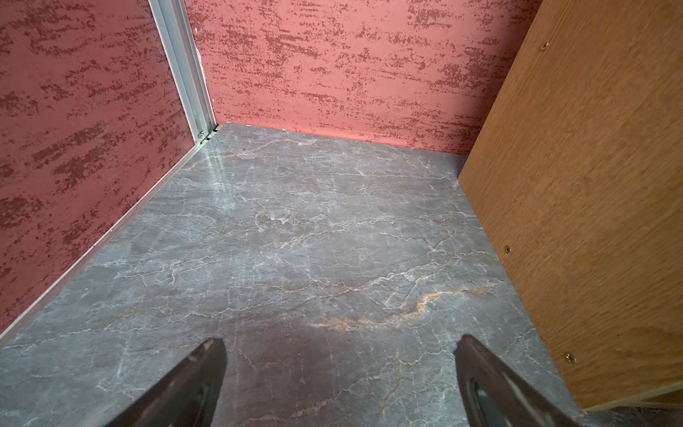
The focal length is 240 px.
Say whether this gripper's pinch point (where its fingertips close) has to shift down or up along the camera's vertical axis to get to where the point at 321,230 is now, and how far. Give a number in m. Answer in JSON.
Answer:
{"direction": "up", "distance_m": 0.031}

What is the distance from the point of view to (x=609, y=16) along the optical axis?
6.55 inches

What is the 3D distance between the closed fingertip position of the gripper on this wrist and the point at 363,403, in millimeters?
100

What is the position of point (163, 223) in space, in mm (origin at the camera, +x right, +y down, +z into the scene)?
(-188, 12, 256)

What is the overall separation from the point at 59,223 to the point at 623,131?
0.49m

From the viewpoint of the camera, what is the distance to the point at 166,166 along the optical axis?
0.39 metres

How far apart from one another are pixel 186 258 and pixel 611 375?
0.33 meters

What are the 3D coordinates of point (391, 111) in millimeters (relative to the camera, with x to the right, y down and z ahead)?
(90, -160, 411)

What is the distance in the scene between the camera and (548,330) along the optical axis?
19.6 centimetres

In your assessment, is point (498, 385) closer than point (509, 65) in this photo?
Yes

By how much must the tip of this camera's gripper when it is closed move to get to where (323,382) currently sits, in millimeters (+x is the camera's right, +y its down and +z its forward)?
(-11, 63, 74)

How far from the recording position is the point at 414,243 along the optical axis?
26.5 cm

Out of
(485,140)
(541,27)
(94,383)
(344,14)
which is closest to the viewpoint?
(94,383)

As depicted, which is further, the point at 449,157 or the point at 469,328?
the point at 449,157

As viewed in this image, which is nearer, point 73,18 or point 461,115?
point 73,18

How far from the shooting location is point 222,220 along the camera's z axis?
10.48 inches

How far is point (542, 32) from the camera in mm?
221

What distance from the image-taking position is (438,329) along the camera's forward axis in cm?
20.2

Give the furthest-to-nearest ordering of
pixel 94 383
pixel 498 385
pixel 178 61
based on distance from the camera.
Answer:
pixel 178 61 → pixel 94 383 → pixel 498 385

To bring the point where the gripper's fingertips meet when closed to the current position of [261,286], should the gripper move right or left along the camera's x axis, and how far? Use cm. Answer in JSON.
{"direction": "left", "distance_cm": 7.0}

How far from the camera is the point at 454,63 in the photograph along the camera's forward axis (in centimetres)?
35.6

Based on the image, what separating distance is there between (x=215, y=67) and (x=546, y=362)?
0.54m

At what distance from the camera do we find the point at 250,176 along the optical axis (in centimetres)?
32.5

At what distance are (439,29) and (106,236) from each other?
0.50m

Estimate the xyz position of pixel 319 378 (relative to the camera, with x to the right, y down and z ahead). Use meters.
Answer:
(-0.014, 0.111, 0.171)

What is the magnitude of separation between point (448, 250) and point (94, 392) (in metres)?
0.31

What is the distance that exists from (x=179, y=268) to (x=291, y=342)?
125 mm
